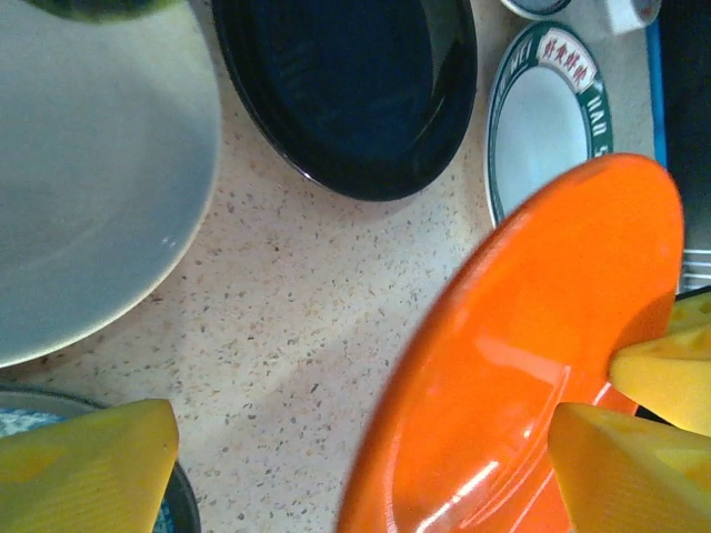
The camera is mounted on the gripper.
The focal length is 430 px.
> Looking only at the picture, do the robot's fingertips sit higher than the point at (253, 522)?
yes
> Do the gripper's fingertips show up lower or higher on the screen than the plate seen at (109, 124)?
lower
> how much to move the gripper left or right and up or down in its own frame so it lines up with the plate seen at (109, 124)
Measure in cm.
8.7 to the left, 4.9 up
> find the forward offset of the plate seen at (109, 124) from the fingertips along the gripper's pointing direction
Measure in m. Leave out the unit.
0.084
